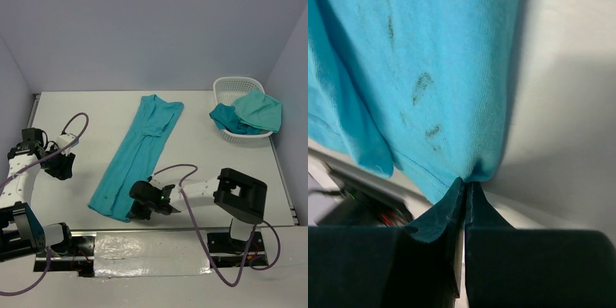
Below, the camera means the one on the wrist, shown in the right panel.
From the viewpoint of this photo, the cloth located at (414, 77) is 5 in away.
Seen from the camera, the spot at (386, 73) lies at a depth of 5 in.
Looking through the camera, the spot at (608, 178) is about 3 in away.
As far as I can tell, the spot at (356, 49) is 5 in from the camera.
Between the spot at (608, 178) and the spot at (445, 137), the distance is 3 in.
From where the picture was taken, the spot at (445, 137) is about 5 in away.
For the spot at (379, 228) versus the spot at (514, 155), the deeper object is the spot at (514, 155).
